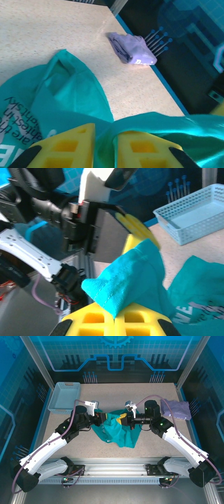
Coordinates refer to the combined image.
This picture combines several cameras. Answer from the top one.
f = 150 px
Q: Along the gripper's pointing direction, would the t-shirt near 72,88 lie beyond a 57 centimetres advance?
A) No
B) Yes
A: A)
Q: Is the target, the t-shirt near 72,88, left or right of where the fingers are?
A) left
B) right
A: A)
